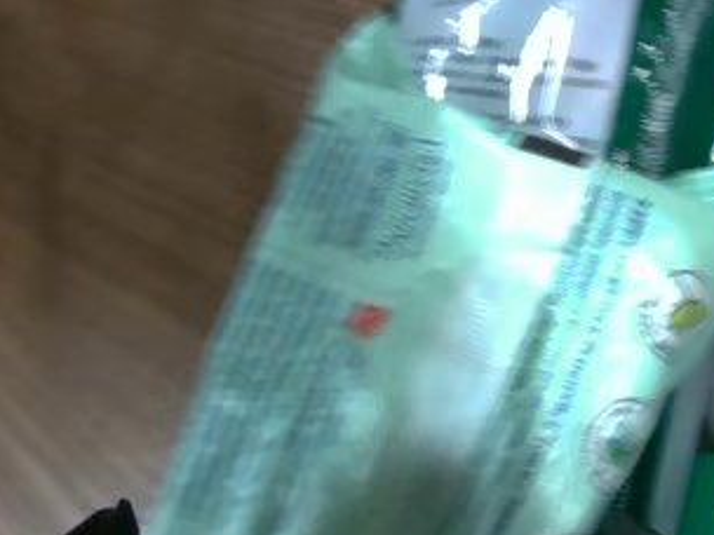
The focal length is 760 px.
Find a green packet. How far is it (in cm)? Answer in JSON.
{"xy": [485, 294], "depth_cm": 10.9}
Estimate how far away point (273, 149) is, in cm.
18.6
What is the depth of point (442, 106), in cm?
11.8
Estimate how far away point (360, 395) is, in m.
0.111
